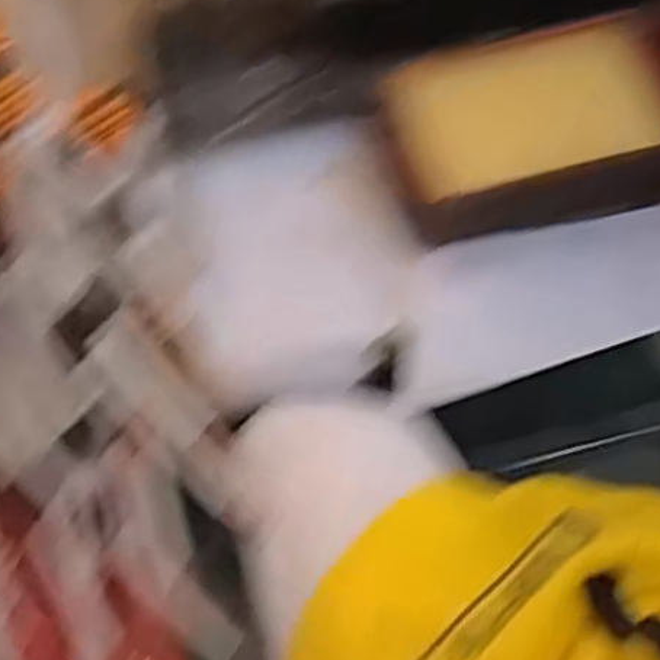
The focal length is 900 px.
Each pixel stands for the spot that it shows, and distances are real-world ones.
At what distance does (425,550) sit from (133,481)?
204mm

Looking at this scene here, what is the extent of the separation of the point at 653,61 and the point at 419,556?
39.5 centimetres

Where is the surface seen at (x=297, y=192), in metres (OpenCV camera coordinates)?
(-0.025, -0.108, 0.700)

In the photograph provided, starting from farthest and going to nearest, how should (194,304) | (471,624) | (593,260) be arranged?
(593,260)
(194,304)
(471,624)

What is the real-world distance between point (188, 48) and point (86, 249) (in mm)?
188

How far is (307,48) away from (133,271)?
9.91 inches

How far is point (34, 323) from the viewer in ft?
2.11

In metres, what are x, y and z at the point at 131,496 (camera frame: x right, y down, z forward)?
(-0.133, 0.111, 0.629)

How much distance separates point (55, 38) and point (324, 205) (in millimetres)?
252

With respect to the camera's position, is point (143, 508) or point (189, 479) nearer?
point (189, 479)

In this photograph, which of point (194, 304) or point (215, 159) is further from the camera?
point (215, 159)

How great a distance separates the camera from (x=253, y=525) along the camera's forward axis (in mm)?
583

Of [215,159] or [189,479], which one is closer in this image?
[189,479]

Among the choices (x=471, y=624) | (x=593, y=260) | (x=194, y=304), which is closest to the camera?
(x=471, y=624)

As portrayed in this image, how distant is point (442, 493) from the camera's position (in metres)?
0.60

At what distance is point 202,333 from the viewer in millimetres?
616

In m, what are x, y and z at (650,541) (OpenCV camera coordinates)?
(0.196, 0.129, 0.554)

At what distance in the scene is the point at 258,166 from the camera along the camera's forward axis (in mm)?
710

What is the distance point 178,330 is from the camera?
0.60 meters

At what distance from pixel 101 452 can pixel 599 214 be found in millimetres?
399

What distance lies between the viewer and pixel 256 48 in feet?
2.35

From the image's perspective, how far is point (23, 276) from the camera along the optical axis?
632 mm

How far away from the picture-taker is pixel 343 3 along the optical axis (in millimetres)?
692
